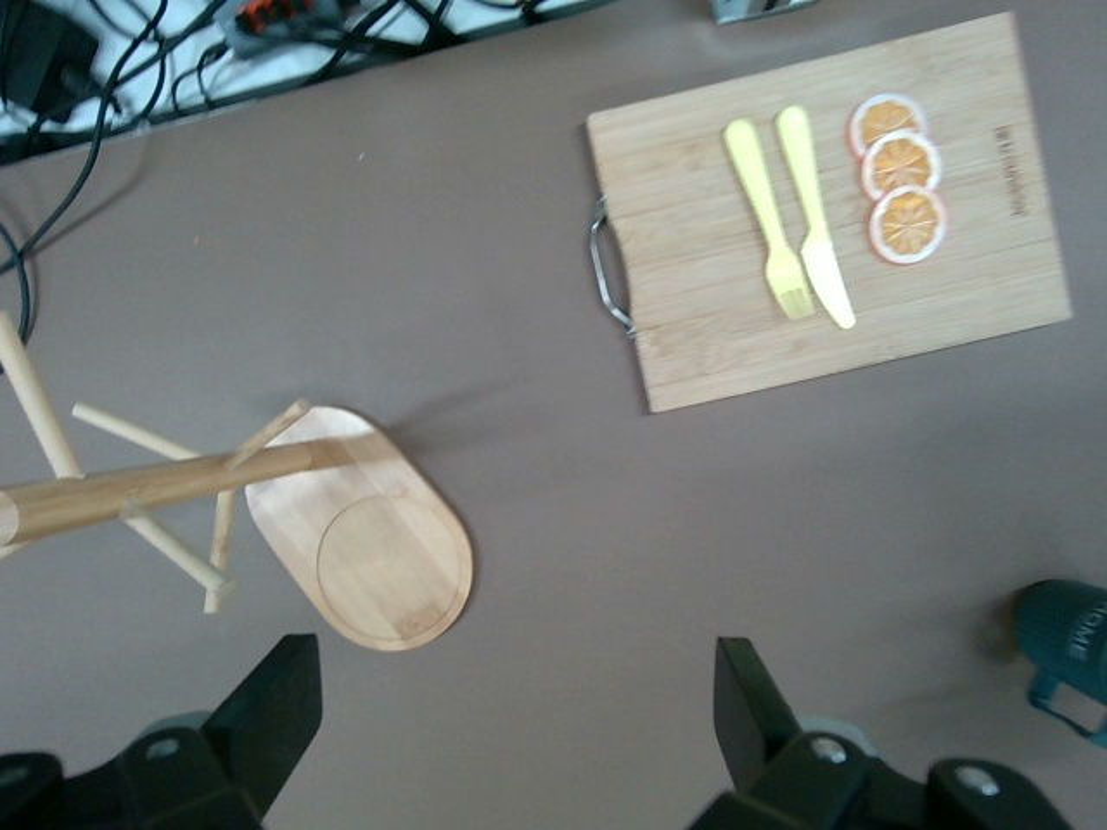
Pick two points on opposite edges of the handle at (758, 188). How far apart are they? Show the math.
Actual span ≈ 10.0 cm
Opposite edges: (734, 121), (779, 244)
Apparent span = √((779 - 734)² + (244 - 121)²) = 131 px
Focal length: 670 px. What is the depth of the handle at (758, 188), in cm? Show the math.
Distance from the camera = focal length · actual span / apparent span = 670 · 10.0 / 131 = 51.1 cm
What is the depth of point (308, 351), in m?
0.55
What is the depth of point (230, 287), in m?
0.55
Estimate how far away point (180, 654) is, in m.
0.56
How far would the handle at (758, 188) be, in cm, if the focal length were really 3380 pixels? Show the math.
Distance from the camera = focal length · actual span / apparent span = 3380 · 10.0 / 131 = 258.0 cm
